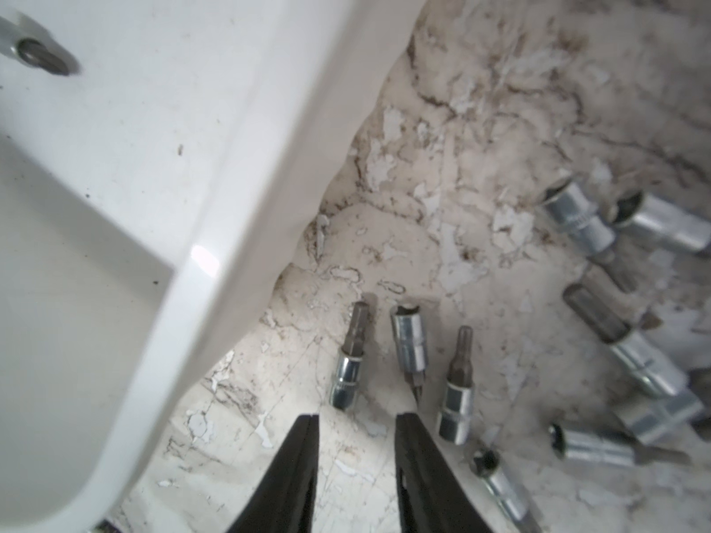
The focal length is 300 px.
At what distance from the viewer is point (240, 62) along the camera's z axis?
93mm

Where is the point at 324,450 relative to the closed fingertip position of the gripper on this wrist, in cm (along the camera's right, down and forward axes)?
(-1.1, 1.6, 2.1)

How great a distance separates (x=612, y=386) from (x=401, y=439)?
0.212 feet

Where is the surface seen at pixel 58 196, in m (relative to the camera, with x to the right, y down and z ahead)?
(-0.121, -0.027, 0.118)

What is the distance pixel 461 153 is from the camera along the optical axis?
8.6 cm

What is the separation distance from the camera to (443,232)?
92mm

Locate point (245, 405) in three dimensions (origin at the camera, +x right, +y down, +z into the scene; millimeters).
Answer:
(-44, 52, 120)

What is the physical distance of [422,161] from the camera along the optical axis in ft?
0.292

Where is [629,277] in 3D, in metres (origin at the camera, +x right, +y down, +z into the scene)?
(0.072, 0.003, 0.080)

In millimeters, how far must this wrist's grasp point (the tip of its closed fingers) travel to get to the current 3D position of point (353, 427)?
17

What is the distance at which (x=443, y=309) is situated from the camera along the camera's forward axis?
0.096 metres

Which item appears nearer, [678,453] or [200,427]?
[678,453]

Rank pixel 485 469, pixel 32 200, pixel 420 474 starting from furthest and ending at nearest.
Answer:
pixel 32 200, pixel 485 469, pixel 420 474

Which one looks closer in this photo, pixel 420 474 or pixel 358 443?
pixel 420 474

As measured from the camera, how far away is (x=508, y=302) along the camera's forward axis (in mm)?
92

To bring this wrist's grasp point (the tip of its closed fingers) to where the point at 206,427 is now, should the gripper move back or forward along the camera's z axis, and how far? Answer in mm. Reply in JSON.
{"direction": "forward", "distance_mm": 31}

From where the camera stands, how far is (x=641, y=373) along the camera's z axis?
0.080m

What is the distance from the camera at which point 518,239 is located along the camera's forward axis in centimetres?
8.8

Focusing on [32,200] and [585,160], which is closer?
[585,160]

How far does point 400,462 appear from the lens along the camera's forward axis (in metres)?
0.088

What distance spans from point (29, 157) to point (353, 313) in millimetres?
144

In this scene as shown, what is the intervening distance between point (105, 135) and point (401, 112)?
4.26 inches

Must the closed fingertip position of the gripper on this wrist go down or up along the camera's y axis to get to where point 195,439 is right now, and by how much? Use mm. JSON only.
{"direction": "down", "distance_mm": 20}

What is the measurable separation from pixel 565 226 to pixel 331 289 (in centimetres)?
6.9

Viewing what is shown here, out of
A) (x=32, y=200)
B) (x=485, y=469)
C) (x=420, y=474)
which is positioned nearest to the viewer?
(x=420, y=474)

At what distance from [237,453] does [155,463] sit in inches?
1.81

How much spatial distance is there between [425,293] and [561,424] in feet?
0.177
